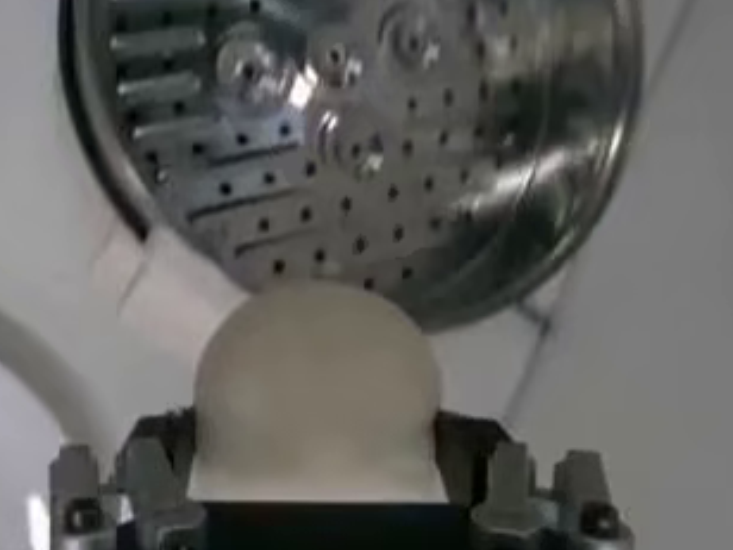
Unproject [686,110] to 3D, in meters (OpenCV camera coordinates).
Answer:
(0.270, -0.141, 0.691)

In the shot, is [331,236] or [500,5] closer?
[331,236]

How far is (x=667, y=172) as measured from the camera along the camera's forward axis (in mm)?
668

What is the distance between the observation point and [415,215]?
456mm

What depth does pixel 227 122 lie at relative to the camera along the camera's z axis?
15.89 inches

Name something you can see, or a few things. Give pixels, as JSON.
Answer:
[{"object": "baozi", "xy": [315, 389]}]

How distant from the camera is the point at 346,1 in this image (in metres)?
0.44

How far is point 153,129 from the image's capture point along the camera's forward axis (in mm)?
385

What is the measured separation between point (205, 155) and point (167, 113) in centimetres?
2.9

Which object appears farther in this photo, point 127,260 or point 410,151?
point 410,151

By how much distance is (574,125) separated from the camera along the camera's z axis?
44.9 cm

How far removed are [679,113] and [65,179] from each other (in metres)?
0.51

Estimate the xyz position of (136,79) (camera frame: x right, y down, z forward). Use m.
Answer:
(-0.117, -0.099, 0.381)

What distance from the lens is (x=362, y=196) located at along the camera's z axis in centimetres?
44.1

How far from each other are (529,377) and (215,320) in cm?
36.9

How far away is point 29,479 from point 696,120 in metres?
0.58

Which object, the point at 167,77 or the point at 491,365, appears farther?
the point at 491,365

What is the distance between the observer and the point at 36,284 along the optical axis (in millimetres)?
490
